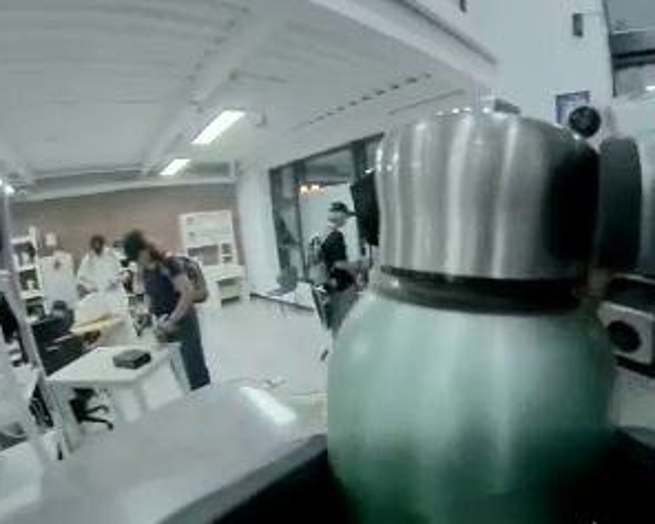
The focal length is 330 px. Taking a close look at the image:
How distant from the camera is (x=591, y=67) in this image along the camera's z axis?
1901mm

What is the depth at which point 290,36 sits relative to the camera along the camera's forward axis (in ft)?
8.047

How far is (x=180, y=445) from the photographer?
82.9cm

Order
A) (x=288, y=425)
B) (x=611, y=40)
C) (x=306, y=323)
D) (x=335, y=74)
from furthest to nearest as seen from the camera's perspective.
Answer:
1. (x=306, y=323)
2. (x=335, y=74)
3. (x=611, y=40)
4. (x=288, y=425)

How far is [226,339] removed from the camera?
501.2 centimetres

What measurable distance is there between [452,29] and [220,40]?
1757 mm

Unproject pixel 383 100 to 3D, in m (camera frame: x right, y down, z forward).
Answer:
(0.556, -1.897, 3.743)

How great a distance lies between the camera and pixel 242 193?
698.2cm

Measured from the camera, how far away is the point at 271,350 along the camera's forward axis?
4.330 metres

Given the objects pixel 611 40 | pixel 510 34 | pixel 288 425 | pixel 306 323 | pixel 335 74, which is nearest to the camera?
pixel 288 425

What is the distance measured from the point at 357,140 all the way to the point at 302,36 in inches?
94.91

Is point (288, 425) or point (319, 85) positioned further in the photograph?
point (319, 85)

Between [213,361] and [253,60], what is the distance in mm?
3319

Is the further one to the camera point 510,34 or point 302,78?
point 302,78

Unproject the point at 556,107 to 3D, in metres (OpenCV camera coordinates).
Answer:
(1.784, -1.365, 2.190)

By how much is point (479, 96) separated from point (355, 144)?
2259 millimetres

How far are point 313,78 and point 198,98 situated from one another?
1.097 metres

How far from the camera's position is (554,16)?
2.061 meters

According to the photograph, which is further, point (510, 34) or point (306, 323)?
point (306, 323)

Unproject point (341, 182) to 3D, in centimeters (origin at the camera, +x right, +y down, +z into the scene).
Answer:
(18.4, -120.3, 515.6)

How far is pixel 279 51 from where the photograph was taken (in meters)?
2.701

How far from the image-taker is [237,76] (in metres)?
3.142

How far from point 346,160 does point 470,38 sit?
9.378ft
